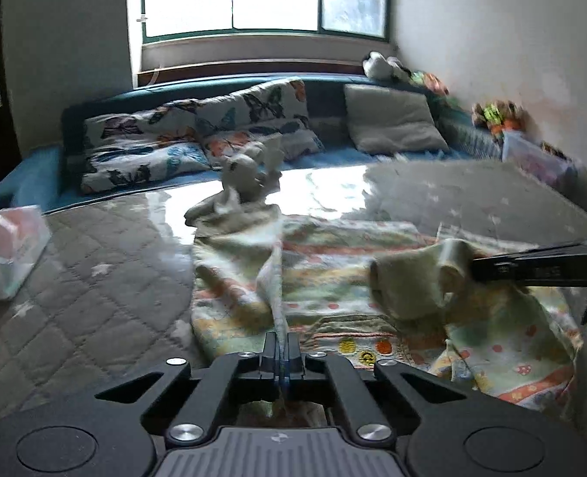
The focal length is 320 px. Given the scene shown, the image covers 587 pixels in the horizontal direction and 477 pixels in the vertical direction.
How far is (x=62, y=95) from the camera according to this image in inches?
50.55

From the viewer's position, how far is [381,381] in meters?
0.087

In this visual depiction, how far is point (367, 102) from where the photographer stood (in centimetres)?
171.5

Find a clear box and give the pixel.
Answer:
[539, 165]

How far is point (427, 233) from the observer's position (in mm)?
369

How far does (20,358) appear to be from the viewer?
0.616 ft

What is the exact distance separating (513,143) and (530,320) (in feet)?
5.280

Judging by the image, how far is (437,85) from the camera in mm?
1942

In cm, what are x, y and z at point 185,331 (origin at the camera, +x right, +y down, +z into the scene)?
(-8.5, 7.2, 23.5)

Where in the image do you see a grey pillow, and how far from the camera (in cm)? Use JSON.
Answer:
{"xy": [392, 122], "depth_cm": 175.6}

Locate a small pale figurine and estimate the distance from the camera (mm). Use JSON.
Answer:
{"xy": [249, 170], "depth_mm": 431}

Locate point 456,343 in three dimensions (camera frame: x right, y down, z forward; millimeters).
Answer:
(124, 77, 211)

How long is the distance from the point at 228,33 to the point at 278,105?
1080 mm

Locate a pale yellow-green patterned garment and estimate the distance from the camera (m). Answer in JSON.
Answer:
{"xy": [335, 278], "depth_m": 0.296}

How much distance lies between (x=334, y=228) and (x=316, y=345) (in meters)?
0.168

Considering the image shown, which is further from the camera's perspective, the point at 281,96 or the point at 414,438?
the point at 281,96

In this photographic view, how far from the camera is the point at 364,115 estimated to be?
174.3 centimetres

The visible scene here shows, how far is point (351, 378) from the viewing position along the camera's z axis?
0.275ft

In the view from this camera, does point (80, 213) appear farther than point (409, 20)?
No

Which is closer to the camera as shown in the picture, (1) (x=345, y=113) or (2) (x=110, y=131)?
(2) (x=110, y=131)

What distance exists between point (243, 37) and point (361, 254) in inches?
88.65
